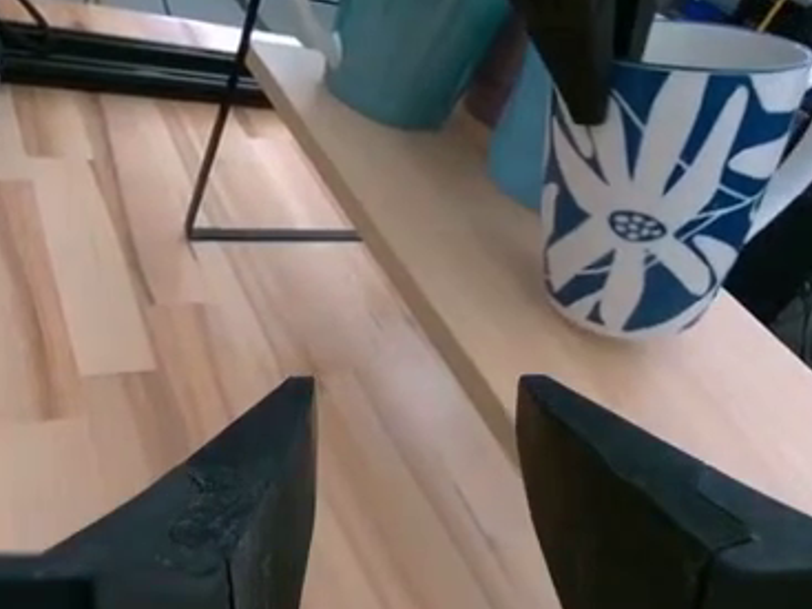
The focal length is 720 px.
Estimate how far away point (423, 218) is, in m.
0.32
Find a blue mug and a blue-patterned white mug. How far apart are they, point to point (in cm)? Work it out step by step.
Blue mug: pixel (423, 7), depth ≈ 35.0 cm
Blue-patterned white mug: pixel (669, 182), depth ≈ 24.5 cm
Difference in the image plane ≈ 12.4 cm
Depth difference = 35.0 - 24.5 = 10.5 cm
Distance = √(difference in the image plane² + depth difference²) = √(12.4² + 10.5²) = 16.2 cm
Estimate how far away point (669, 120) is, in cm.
23.5
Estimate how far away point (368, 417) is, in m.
0.42
